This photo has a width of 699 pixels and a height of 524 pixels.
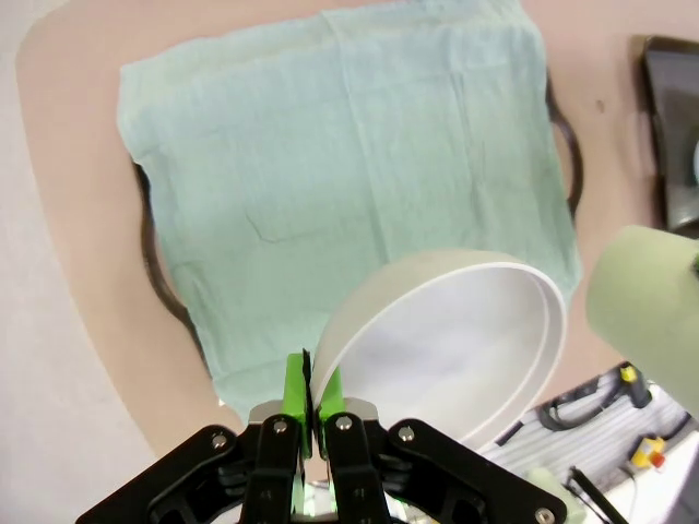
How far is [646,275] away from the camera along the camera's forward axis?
12.5cm

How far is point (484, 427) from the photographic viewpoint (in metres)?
0.181

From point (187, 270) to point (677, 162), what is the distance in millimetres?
625

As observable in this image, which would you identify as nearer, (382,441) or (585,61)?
(382,441)

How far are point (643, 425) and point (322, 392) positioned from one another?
104.7cm

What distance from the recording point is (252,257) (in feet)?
1.153

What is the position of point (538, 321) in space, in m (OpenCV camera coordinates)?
(0.088, 0.023, 0.161)

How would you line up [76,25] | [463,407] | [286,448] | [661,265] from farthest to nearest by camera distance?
[76,25], [463,407], [661,265], [286,448]

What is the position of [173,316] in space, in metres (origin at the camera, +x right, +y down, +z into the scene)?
(-0.164, 0.045, 0.362)

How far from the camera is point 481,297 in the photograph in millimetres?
159

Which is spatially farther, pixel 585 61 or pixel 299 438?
pixel 585 61

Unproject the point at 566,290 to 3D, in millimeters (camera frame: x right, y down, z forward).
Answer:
(246, 23, 387)

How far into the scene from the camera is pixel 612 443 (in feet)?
2.391

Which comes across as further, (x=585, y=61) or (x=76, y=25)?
(x=585, y=61)

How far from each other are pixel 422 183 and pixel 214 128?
0.630 feet

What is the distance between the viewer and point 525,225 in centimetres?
37.7

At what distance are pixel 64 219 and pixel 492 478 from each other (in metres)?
0.402

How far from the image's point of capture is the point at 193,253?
34.1cm

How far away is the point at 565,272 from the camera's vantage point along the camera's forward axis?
38.1 cm

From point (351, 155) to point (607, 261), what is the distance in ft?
0.792

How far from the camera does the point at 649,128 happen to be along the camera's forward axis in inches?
14.82

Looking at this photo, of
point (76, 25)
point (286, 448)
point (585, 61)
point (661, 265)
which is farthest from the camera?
point (585, 61)
